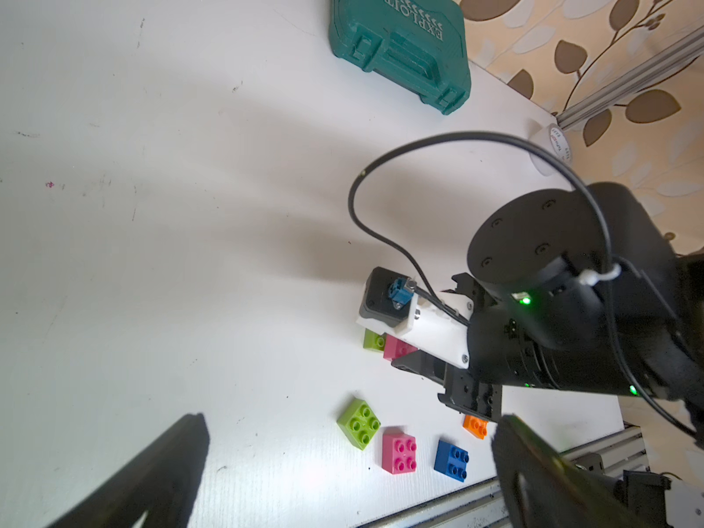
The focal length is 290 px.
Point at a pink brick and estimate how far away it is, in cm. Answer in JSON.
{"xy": [400, 444], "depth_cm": 31.1}
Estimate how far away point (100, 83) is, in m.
0.265
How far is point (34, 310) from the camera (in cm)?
21.3
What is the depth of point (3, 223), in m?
0.214
